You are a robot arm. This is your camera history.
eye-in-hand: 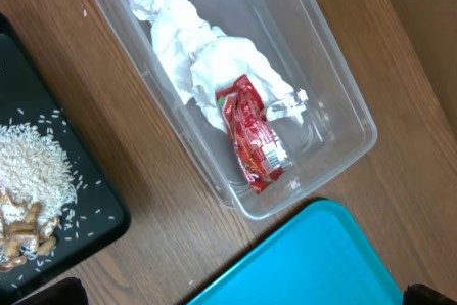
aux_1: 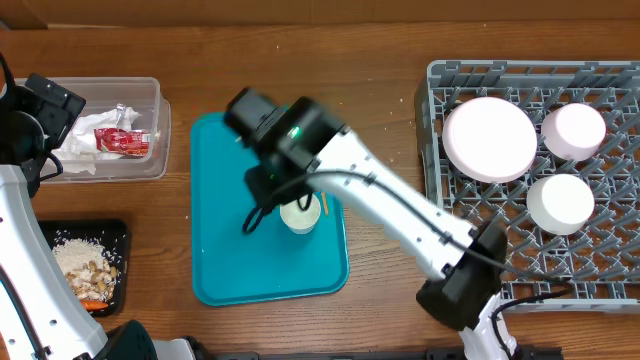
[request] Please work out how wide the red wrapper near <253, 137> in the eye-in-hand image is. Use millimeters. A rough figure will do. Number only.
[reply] 51
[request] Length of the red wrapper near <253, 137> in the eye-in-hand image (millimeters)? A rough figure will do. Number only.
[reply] 124
